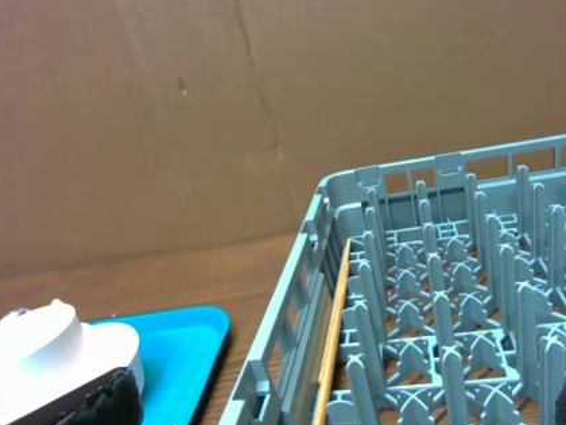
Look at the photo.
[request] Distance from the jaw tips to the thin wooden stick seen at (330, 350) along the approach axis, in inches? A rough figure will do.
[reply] 8 inches.
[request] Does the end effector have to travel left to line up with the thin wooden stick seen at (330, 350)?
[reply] Yes.
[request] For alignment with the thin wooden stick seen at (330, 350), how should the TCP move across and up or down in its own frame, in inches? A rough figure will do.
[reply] Left: 1 inch, down: 6 inches.
